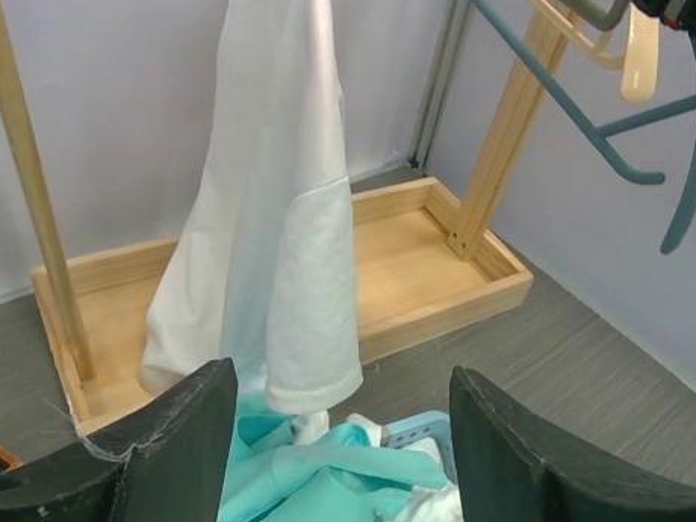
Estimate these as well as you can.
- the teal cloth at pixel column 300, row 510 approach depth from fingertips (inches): 2.3
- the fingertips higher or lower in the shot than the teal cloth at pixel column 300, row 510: higher
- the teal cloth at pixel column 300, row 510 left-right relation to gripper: left
